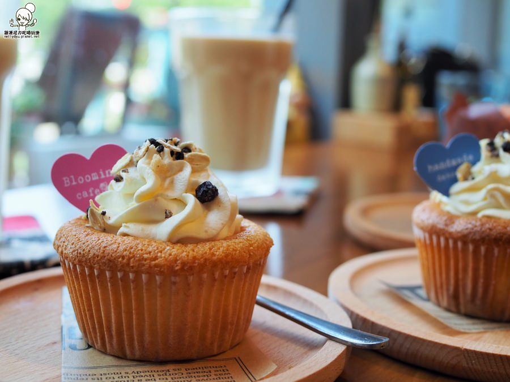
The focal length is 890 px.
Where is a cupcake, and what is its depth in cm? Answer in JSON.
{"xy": [162, 258], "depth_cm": 31.9}
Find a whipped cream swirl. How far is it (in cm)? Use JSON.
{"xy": [165, 196], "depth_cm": 34.5}
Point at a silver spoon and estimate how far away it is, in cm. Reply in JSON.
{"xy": [326, 326], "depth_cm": 32.9}
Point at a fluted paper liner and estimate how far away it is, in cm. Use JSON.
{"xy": [162, 310], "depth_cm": 32.7}
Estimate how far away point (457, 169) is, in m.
0.404
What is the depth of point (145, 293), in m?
0.324
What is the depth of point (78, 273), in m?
0.335
